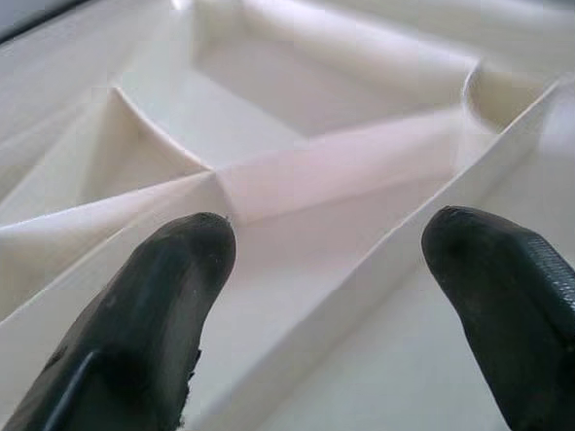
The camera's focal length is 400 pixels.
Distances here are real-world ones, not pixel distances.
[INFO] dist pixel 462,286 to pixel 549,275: 2.4 centimeters
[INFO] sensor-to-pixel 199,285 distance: 7.9 centimeters
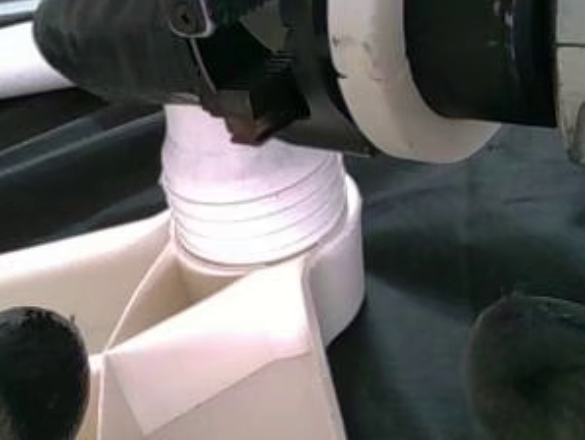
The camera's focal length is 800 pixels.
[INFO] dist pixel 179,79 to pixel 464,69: 5.2 centimeters
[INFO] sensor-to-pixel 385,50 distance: 13.2 centimeters
